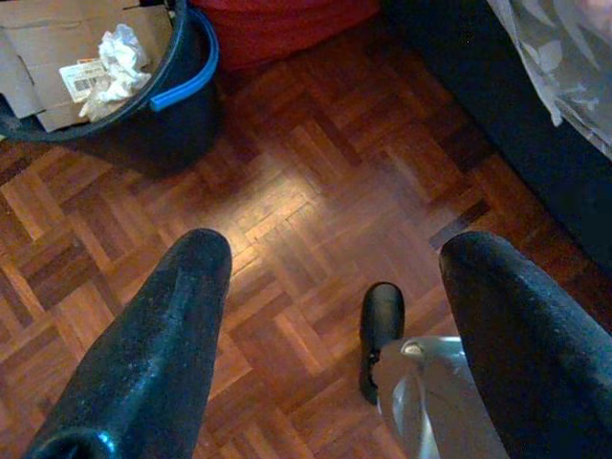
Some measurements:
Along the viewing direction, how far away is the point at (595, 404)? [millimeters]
53 millimeters
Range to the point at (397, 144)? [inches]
27.4 inches
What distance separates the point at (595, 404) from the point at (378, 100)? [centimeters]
71.2 centimeters
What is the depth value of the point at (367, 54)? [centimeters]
71.9 centimeters
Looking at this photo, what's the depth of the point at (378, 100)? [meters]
0.710 meters
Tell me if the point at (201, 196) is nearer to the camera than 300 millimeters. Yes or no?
no
